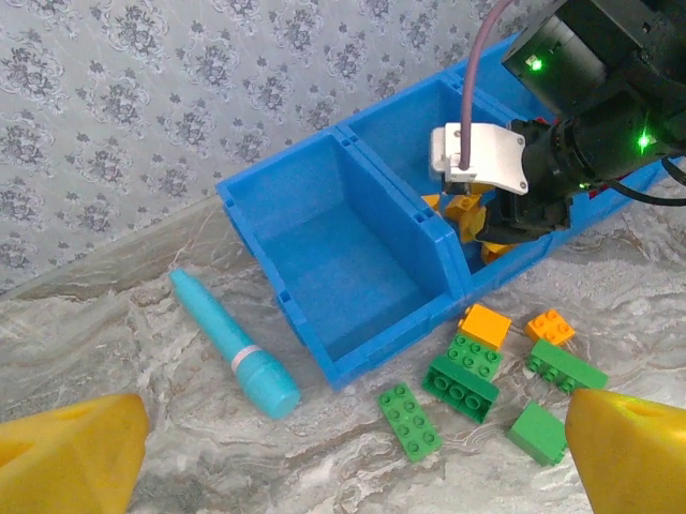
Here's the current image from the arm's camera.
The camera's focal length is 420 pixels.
Which of point (217, 374) and point (561, 436) is at the front, depth-wise?
Point (561, 436) is the nearer one.
Which of point (79, 282) and point (523, 184) is at the front, depth-wise?
Point (523, 184) is the nearer one.
Which of point (458, 102) and point (387, 191) is at the front, depth-wise?
Point (387, 191) is the nearer one.
Can you tell how far point (602, 226) is from the camera?
It's 19.1 inches away.
Can you estimate how far point (602, 226) is from point (79, 282)?
It's about 26.1 inches.
